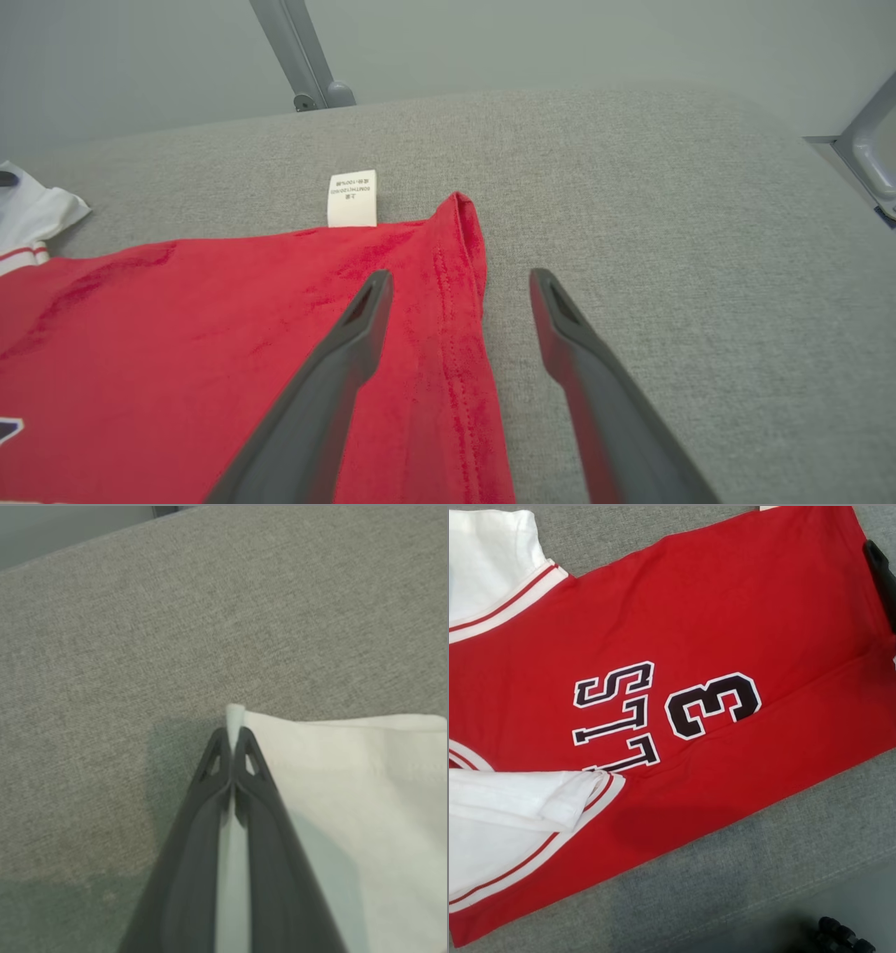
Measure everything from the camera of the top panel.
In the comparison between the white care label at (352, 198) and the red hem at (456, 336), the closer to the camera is the red hem.
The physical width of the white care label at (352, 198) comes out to 2.6cm.
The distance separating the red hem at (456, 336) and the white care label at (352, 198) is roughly 9.8cm.
